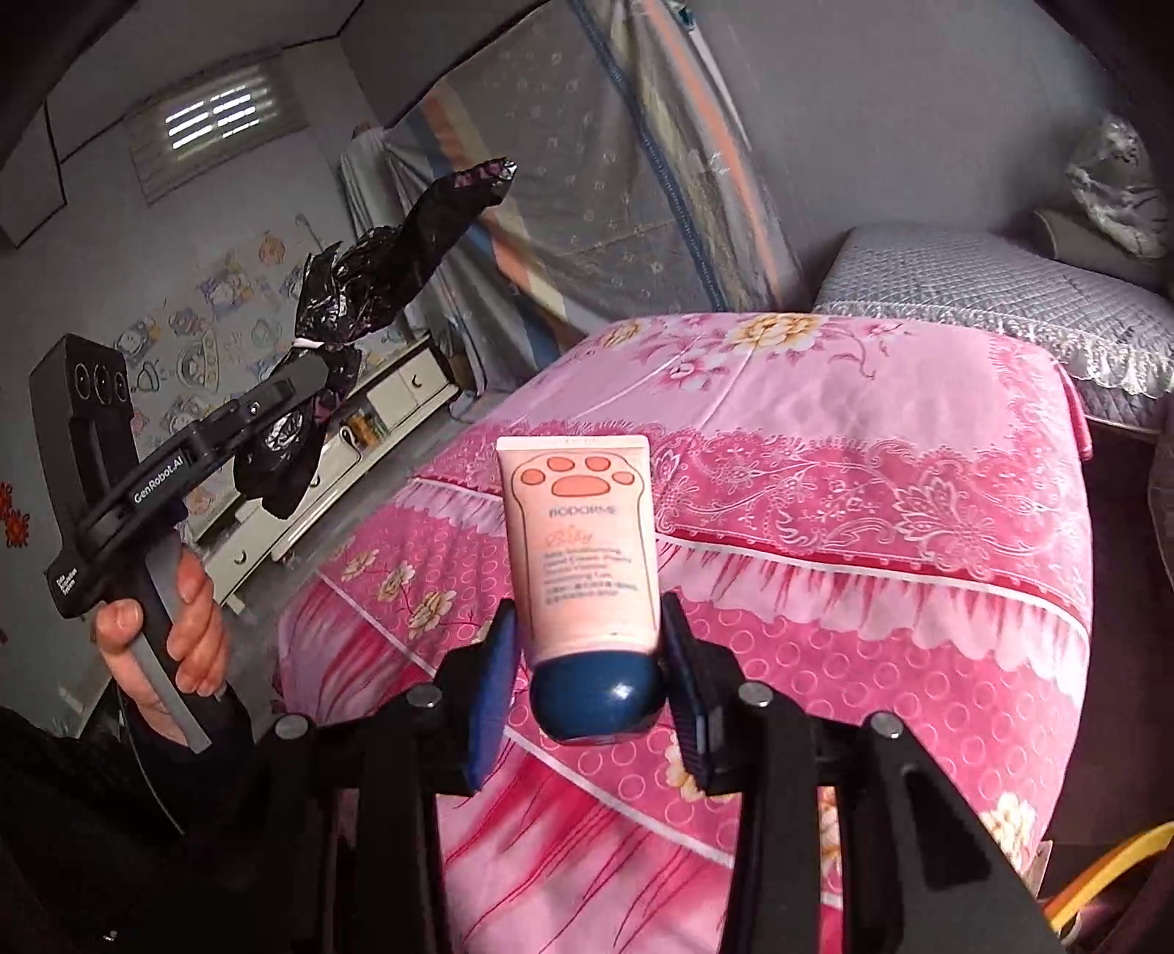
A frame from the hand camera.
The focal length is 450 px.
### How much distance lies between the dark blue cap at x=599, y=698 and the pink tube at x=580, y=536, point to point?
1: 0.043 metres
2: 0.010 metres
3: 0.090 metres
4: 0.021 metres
1: 0.043 metres

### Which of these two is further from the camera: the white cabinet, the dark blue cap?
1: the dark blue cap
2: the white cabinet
2: the white cabinet

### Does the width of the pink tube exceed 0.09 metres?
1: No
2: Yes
1: No

